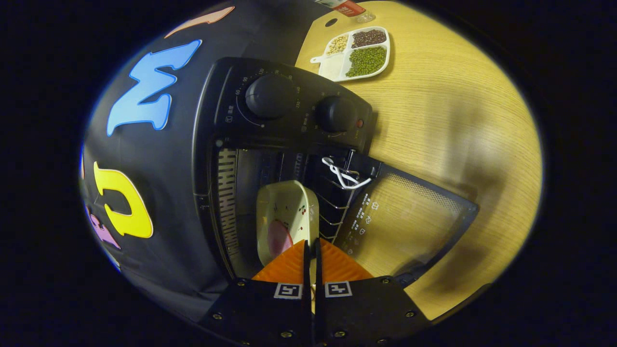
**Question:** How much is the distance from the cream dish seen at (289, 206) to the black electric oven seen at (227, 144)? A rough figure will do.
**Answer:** 4 inches

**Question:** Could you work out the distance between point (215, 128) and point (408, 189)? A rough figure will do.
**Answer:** 7 inches

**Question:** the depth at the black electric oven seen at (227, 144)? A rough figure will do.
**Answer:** 4 inches

